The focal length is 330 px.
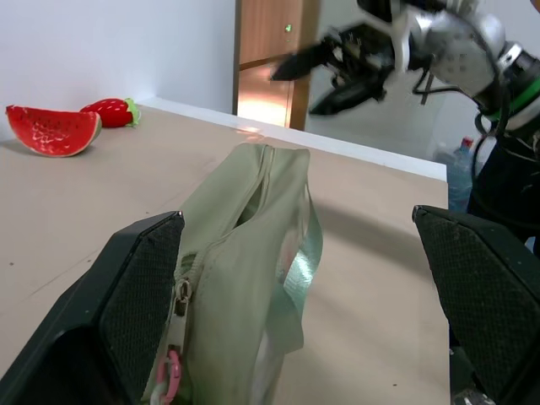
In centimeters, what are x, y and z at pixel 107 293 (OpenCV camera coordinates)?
(-3.0, 1.7, 6.0)

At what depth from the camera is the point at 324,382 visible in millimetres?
267

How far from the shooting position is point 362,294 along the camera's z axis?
0.360 m

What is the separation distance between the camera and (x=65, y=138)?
571 mm

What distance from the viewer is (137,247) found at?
7.2cm

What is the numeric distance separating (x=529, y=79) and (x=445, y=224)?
1.012 ft

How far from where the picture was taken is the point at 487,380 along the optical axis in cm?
6.8

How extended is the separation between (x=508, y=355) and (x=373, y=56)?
0.941 ft

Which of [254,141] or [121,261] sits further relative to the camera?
[254,141]

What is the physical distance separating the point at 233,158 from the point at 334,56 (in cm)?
16.8

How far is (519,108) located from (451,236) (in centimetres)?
30.9

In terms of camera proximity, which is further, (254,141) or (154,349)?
(254,141)

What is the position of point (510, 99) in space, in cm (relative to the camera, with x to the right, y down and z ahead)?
(22.5, -9.7, 30.7)

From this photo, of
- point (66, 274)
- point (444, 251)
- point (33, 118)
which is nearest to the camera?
point (444, 251)

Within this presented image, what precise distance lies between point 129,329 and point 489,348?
0.240ft

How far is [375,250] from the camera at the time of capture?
426mm

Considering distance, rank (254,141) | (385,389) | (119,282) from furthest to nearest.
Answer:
(254,141) → (385,389) → (119,282)

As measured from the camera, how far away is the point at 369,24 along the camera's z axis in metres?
0.294

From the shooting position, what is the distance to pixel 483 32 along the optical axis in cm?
28.4

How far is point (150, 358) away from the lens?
0.074 m

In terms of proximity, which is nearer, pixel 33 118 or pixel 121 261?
pixel 121 261

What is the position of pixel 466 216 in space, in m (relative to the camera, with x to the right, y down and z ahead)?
(0.051, 0.004, 0.086)

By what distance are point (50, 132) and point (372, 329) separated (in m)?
0.597
